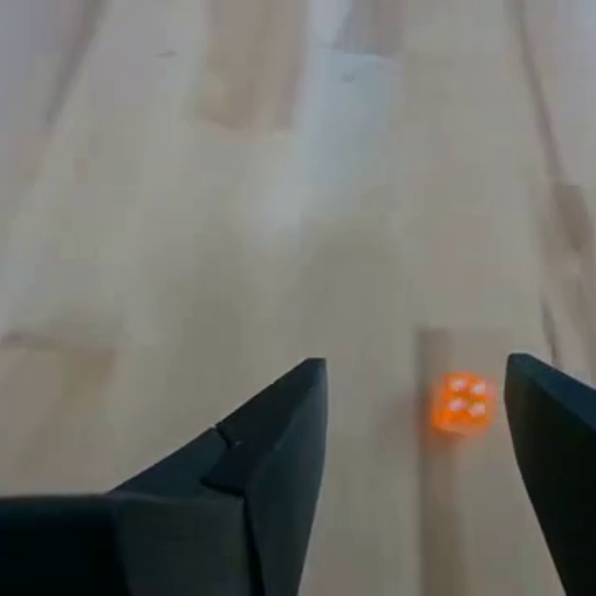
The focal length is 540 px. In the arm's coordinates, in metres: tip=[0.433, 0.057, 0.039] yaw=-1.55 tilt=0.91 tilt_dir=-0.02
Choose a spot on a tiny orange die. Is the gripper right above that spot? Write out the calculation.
Tiny orange die: pixel (461, 403)
Spot straight below the gripper: (403, 451)
Gap right in the picture ≈ 0.016 m
Gap up in the picture ≈ 0.013 m
Picture right, in the arm's axes = (cos(yaw), sin(yaw)) = (cos(-1.55), sin(-1.55)) = (0.021, -1.000)
Picture up, in the arm's axes = (-sin(yaw), cos(yaw)) = (1.000, 0.021)
Move = gap right × picture right + gap up × picture up = 0.016 × (0.021, -1.000) + 0.013 × (1.000, 0.021) = (0.013, -0.016) m
Goal = tip + move = (0.433, 0.057) + (0.013, -0.016) = (0.446, 0.041) m
Length of the move = √(0.013² + (-0.016)²) = 0.021 m
Lined up (within 0.02 m)? 0.021 ≥ 0.02, so no
